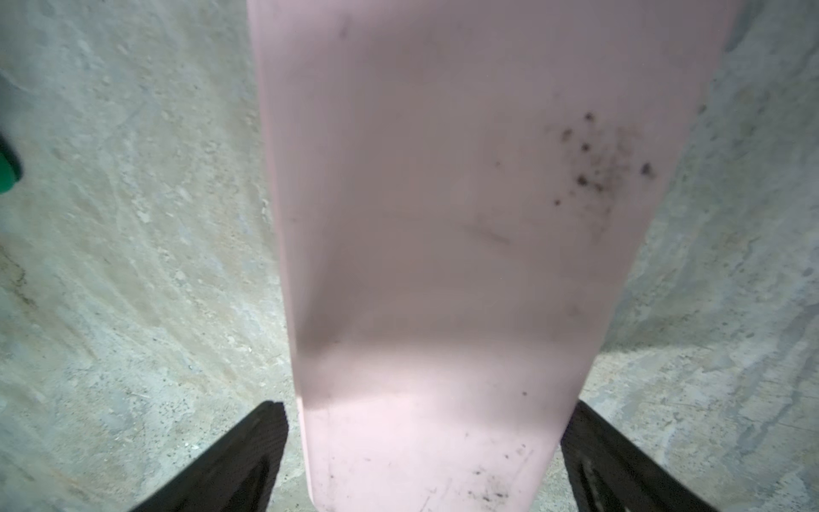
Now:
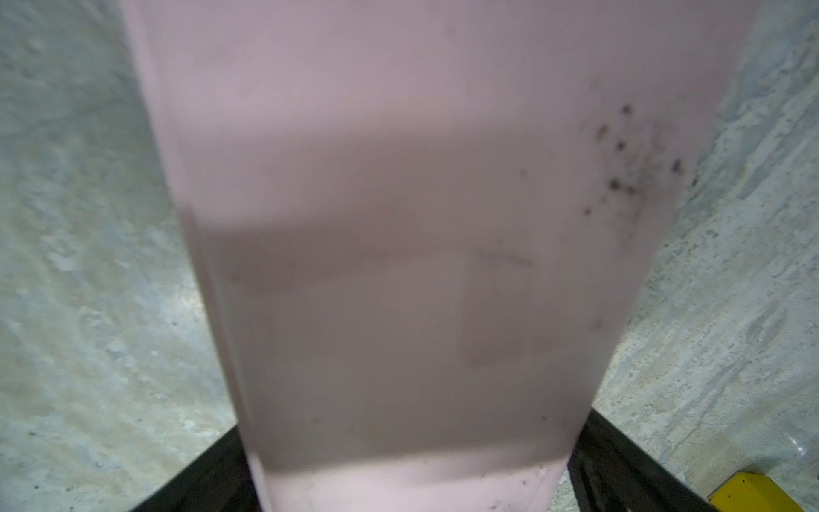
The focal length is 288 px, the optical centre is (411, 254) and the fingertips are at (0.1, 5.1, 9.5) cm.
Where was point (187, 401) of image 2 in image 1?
[226, 320]
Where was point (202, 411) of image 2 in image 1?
[236, 329]
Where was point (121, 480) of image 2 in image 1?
[204, 382]
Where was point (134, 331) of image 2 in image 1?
[186, 264]
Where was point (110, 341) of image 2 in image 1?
[176, 272]
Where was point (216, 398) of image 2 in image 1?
[242, 320]
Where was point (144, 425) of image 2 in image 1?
[207, 338]
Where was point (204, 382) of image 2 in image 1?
[232, 305]
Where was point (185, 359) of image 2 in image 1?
[217, 285]
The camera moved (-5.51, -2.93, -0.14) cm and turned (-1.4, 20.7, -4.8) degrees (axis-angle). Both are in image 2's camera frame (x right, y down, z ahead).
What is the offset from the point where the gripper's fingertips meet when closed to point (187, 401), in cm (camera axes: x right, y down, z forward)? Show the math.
Same point in image 1: (226, 320)
Lens distortion: small
Corrected for the turn = (226, 320) rotated by (1.4, -20.7, 4.8) degrees = (17, 311)
Shift in x = 17 - 187 = -170 px
Pixels from centre = 17 - 411 = -394 px
Depth = (focal length * move right - pixels from centre * move ahead) / shift = (288 * (-5.51) - (-394) * (-0.14)) / (-170) = (-1586.88 - 55.16) / (-170) = -1642.04 / (-170) = 9.7 cm
Right of the camera: about -7.6 cm
Down from the camera: about 4.7 cm
Offset = (right, down, depth) - fingertips = (-7.6, 4.7, 9.7) - (0.1, 5.1, 9.5) = (-7.7, -0.4, 0.2) cm
If I closed now, would that point be between the fingertips? no
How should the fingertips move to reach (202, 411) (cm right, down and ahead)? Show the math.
Same point in image 1: (236, 329)
Lens distortion: small
Corrected for the turn = (236, 329) rotated by (1.4, -20.7, 4.8) degrees = (36, 323)
Shift in x = 36 - 202 = -166 px
Pixels from centre = 36 - 411 = -375 px
Depth = (focal length * move right - pixels from centre * move ahead) / shift = (288 * (-5.51) - (-375) * (-0.14)) / (-166) = (-1586.88 - 52.5) / (-166) = -1639.38 / (-166) = 9.9 cm
Right of the camera: about -7.2 cm
Down from the camera: about 5.0 cm
Offset = (right, down, depth) - fingertips = (-7.2, 5.0, 9.9) - (0.1, 5.1, 9.5) = (-7.3, -0.1, 0.4) cm
If I closed now, would that point be between the fingertips? no
